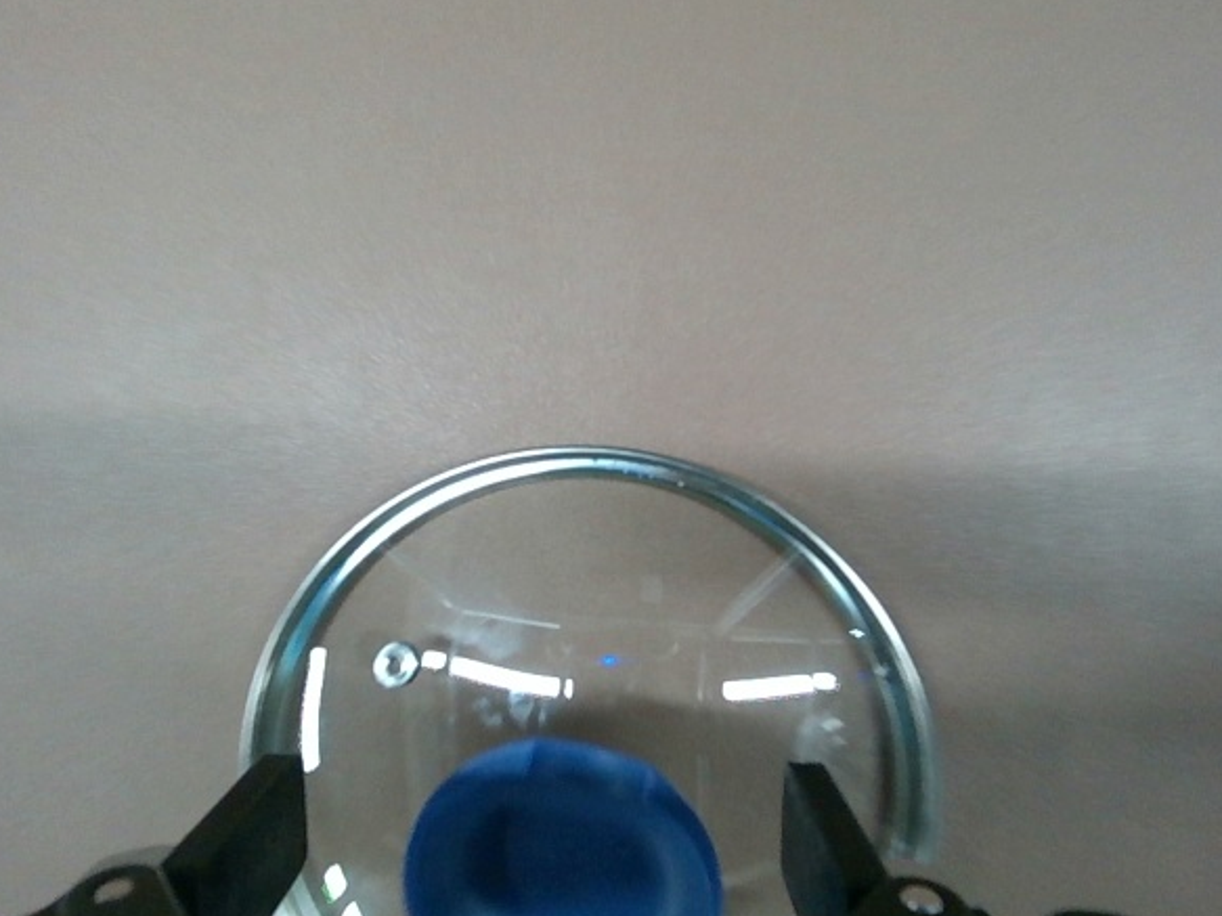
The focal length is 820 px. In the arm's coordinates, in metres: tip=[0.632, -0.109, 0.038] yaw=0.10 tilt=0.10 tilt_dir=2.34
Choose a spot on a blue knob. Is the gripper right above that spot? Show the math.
Blue knob: pixel (562, 868)
Going straight down, the gripper lands at: (544, 806)
Offset right in the image ≈ 0.004 m
Offset up in the image ≈ -0.011 m
Image right, in the arm's axes = (cos(yaw), sin(yaw)) = (cos(0.10), sin(0.10)) = (0.995, 0.100)
Image up, in the arm's axes = (-sin(yaw), cos(yaw)) = (-0.100, 0.995)
Move = offset right * image right + offset up * image up = 0.004 * (0.995, 0.100) + (-0.011) * (-0.100, 0.995) = (0.005, -0.011) m
Goal = tip + move = (0.632, -0.109) + (0.005, -0.011) = (0.637, -0.120) m
Length of the move = sqrt(0.005^2 + (-0.011)^2) = 0.012 m
Lined up (within 0.02 m)? 0.012 < 0.02, so yes
